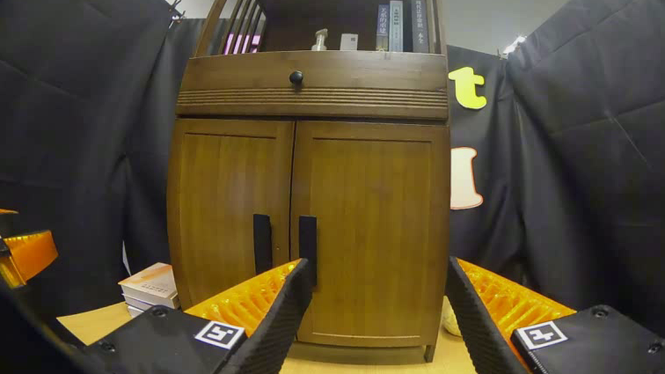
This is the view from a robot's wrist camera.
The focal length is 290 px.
1. Tell me whether pixel x=457, y=166 is closer to the camera than pixel x=212, y=284. Reply YES or NO.
NO
2. Tell me whether the brown wooden shoe cabinet near x=311, y=172 is closer to the camera than pixel x=373, y=4. Reply YES or NO.
YES
3. Tell me whether pixel x=172, y=234 is closer to the camera than pixel x=597, y=194. Reply YES or NO.
YES
